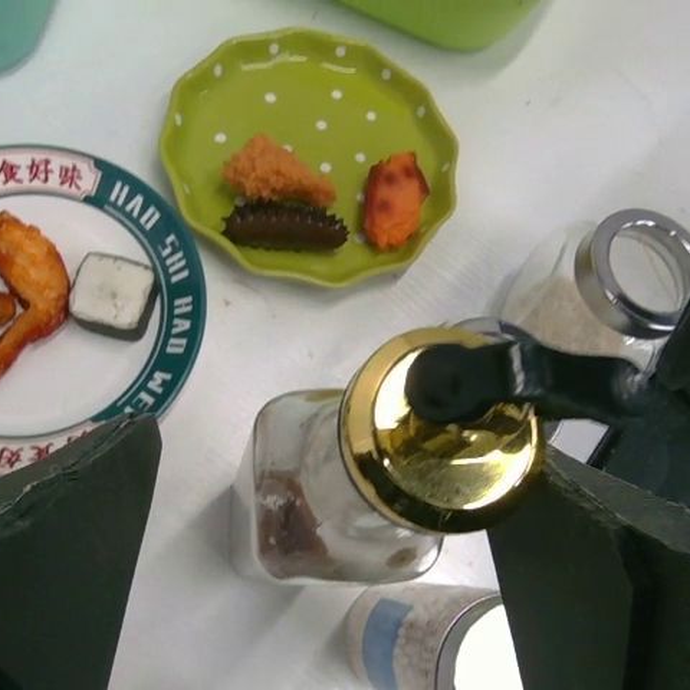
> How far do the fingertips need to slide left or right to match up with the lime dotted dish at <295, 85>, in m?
0.016m to the left
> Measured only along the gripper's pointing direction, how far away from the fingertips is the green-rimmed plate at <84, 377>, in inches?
5.1in
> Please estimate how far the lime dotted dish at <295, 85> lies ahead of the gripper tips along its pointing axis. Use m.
0.337m
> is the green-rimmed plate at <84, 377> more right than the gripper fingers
No
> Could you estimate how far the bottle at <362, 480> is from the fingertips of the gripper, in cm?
5.0cm
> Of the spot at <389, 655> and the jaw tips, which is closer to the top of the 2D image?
The jaw tips
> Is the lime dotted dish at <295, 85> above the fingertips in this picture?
Yes
